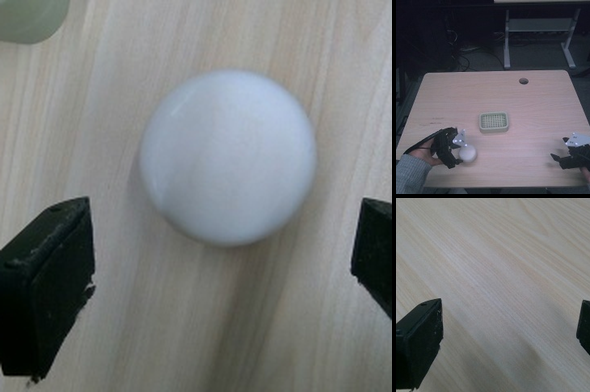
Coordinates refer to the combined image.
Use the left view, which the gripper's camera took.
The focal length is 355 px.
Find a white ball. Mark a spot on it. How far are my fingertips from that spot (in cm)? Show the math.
Where the fingertips would meet: at (225, 216), depth ≈ 11.2 cm
White ball: at (227, 157), depth ≈ 12.3 cm
Forward = object depth - fingertip depth = 12.3 - 11.2 = 1.1 cm
Right of the fingertips ≈ 0.2 cm
Down from the fingertips ≈ -2.0 cm
Straight-line distance = √(forward² + right² + down²) = √(1.1² + 0.2² + (-2.0)²) = 2.3 cm
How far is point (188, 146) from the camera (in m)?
0.125
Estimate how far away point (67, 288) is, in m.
0.078
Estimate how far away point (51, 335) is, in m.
0.072
